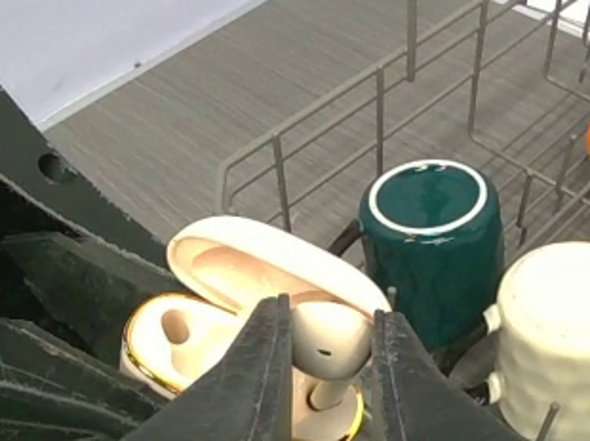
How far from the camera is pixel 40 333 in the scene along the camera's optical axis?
0.15 metres

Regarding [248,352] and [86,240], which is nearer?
[248,352]

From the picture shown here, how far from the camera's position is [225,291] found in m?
0.17

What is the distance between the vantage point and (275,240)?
0.515ft

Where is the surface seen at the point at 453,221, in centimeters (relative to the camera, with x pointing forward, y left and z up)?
(40.6, -8.8, -0.1)

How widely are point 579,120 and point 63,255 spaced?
0.56 meters

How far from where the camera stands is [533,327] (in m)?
0.36

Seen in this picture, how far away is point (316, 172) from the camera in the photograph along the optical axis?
2.038 ft

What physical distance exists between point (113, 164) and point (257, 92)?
15.0cm

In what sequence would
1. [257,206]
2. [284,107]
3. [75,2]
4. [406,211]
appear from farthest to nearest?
1. [75,2]
2. [284,107]
3. [257,206]
4. [406,211]

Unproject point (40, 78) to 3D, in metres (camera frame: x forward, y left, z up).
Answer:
(0.742, 0.245, 0.137)

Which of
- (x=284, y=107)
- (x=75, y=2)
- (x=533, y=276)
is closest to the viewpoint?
(x=533, y=276)

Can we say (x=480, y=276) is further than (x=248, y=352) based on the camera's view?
Yes

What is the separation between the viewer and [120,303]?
179 mm

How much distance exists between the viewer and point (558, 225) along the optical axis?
0.55 metres

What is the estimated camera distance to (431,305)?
428 millimetres

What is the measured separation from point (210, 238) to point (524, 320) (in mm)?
253

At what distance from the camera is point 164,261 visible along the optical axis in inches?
6.85

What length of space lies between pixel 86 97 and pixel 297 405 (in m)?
0.65

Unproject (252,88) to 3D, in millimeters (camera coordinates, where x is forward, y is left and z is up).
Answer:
(701, 39, 123)

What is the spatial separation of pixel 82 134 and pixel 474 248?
401 mm

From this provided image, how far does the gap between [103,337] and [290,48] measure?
1.918 feet

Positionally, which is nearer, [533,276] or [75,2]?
[533,276]
